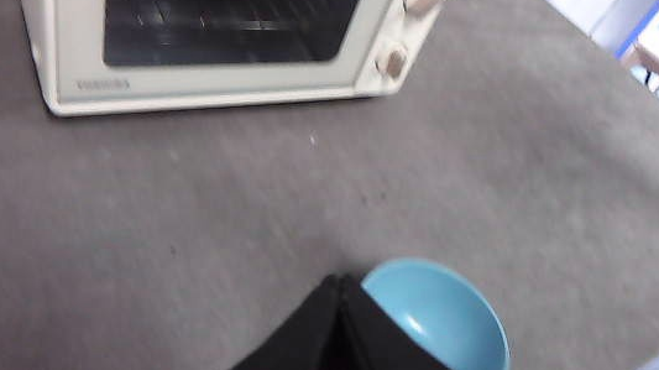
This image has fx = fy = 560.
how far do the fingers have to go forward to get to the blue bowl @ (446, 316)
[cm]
28.9 cm
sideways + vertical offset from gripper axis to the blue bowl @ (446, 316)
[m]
0.089 m right, 0.196 m down
